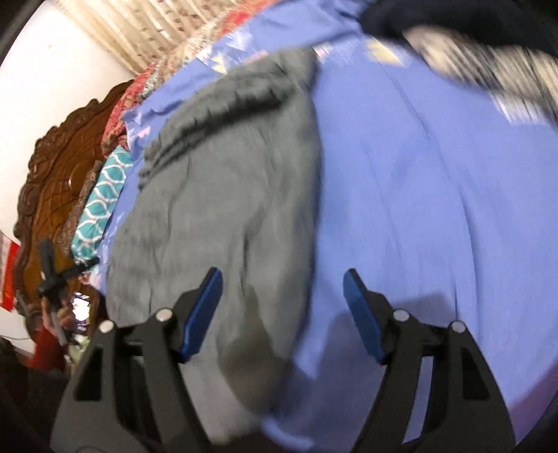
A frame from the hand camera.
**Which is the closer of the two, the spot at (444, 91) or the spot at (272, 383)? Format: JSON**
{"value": "spot at (272, 383)"}

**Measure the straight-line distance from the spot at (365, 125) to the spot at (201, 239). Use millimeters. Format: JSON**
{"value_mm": 216}

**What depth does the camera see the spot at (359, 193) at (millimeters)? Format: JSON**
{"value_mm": 169}

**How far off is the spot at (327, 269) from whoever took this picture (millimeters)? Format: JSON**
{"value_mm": 156}

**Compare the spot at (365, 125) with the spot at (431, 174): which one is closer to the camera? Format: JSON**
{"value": "spot at (431, 174)"}

